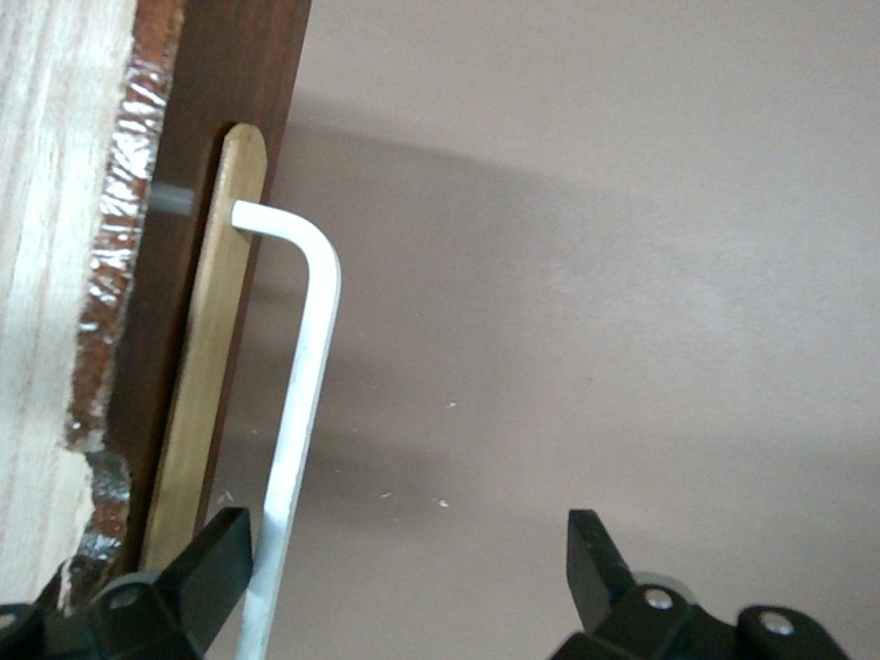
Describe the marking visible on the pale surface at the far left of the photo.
It has streaky, lengthwise lines like wood grain.

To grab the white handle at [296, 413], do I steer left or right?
left

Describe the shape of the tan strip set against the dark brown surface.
It is long and narrow with a rounded top end.

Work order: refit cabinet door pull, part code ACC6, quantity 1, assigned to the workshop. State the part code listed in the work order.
The part code is ACC6.

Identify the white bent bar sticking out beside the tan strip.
A handle

